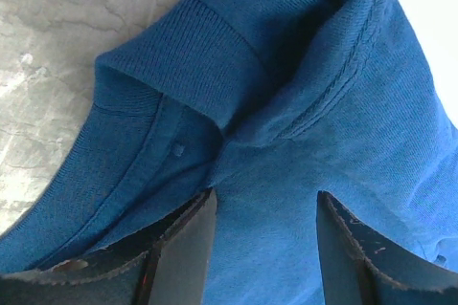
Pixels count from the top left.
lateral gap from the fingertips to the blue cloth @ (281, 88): Right 7 mm
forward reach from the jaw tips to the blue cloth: 12 mm
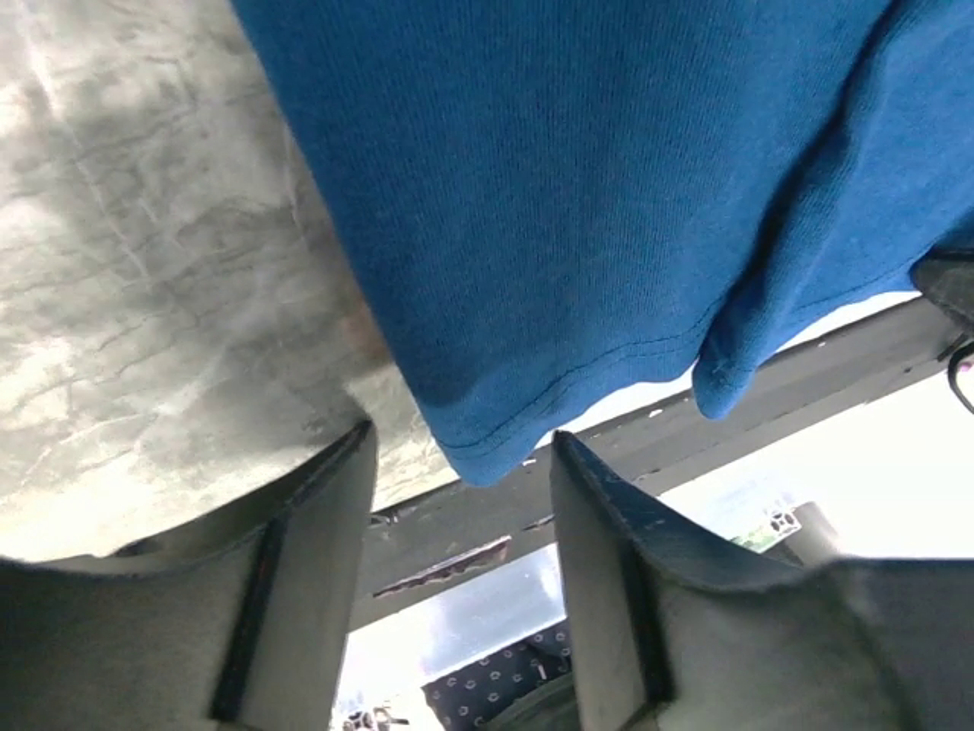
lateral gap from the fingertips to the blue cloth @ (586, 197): Right 23 mm
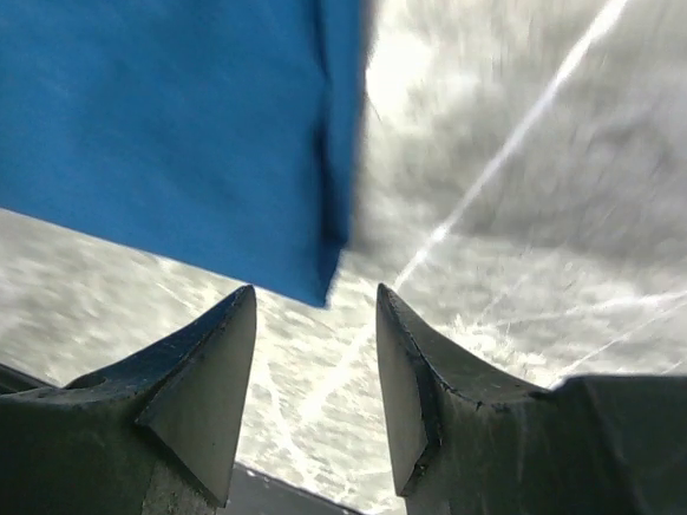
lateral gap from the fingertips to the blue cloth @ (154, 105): Left 56 mm
